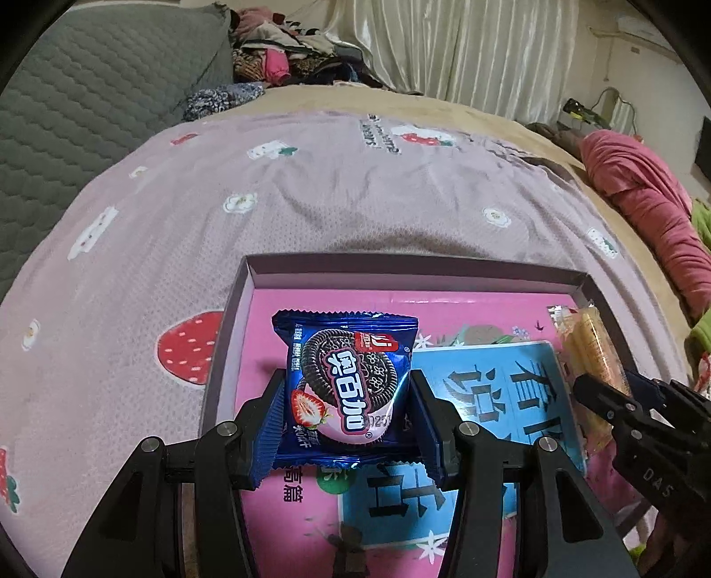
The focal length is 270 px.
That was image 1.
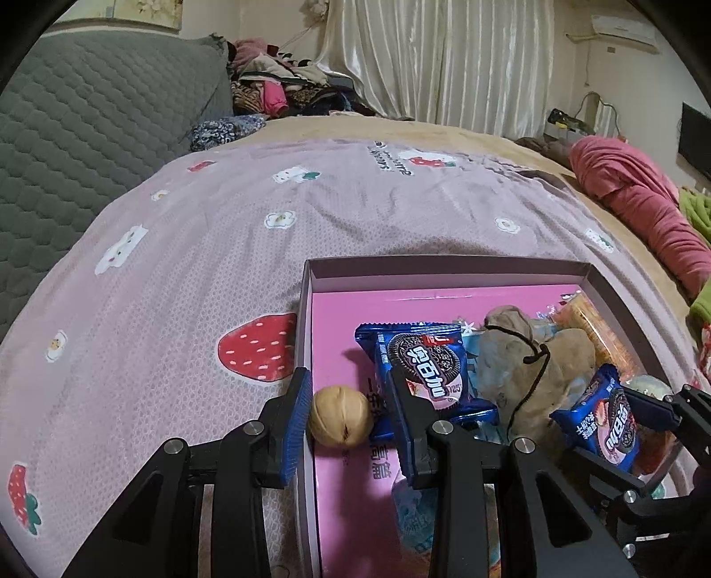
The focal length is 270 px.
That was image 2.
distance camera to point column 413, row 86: 1.721 metres
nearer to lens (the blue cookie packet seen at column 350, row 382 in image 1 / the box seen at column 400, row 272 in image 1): the blue cookie packet
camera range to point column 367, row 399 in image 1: 0.102 metres
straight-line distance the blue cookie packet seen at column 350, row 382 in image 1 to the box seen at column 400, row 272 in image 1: 0.103 metres
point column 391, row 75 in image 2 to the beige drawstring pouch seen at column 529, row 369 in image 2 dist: 2.448 metres
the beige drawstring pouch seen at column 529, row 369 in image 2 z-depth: 0.116 metres
